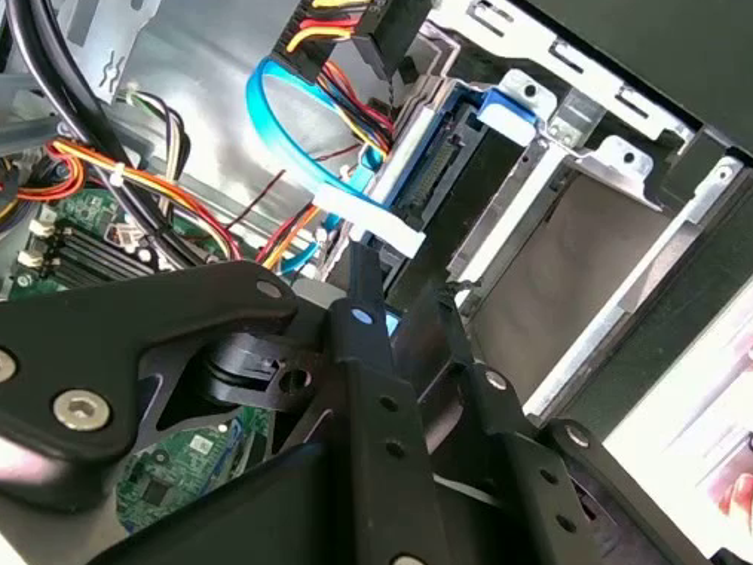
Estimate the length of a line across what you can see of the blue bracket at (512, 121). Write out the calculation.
True size ≈ 1.7 cm
Endpoints: (483, 102), (534, 136)
Size in the image = sqrt((534 - 483)^2 + (136 - 102)^2) = 61 px
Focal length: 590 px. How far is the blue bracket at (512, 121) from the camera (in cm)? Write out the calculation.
Distance from the camera = focal length * true size / size in the image = 590 * 1.7 / 61 = 16.4 cm
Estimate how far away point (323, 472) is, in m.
0.082
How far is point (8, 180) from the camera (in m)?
0.282
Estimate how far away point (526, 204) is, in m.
0.183
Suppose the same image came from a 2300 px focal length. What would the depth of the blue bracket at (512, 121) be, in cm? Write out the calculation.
Distance from the camera = focal length * true size / size in the image = 2300 * 1.7 / 61 = 64.1 cm
